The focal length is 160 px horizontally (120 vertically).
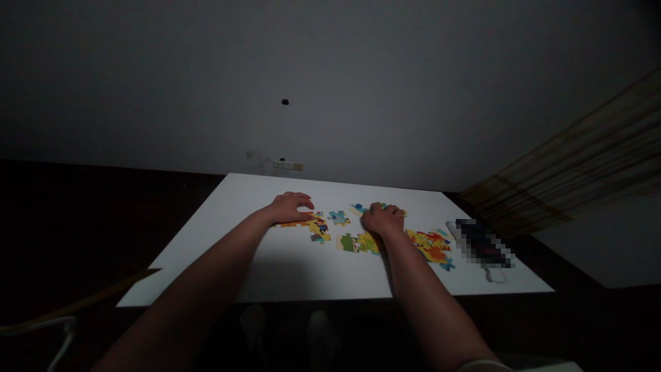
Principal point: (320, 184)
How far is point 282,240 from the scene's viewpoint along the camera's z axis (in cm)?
37.9

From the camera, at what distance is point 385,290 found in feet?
1.057

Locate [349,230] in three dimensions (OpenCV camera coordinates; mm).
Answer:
(80, 168, 438)

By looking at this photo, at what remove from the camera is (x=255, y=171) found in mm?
1337

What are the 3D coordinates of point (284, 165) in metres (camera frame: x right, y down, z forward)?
(-0.304, -0.204, 1.371)

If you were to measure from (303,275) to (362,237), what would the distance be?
0.614 ft

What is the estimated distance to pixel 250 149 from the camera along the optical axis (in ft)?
4.083

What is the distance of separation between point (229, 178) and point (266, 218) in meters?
0.304

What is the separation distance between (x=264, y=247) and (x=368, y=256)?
0.803 feet

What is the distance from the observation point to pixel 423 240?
0.451 metres

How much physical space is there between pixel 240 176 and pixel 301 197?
0.258m

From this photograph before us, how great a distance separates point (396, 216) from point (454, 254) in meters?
0.195

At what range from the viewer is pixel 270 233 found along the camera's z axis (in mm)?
392

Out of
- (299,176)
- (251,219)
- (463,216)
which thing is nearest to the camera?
(251,219)

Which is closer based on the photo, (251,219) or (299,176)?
(251,219)

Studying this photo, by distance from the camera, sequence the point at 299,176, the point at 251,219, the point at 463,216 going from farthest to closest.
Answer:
the point at 299,176 → the point at 463,216 → the point at 251,219

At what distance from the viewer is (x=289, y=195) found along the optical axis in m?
0.462

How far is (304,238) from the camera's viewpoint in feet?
1.296

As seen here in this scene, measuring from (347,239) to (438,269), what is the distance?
0.233 metres

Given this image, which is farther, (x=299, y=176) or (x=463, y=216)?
(x=299, y=176)

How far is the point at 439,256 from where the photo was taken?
41.1 centimetres

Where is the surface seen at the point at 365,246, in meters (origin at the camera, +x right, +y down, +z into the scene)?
(0.113, 0.207, 0.400)
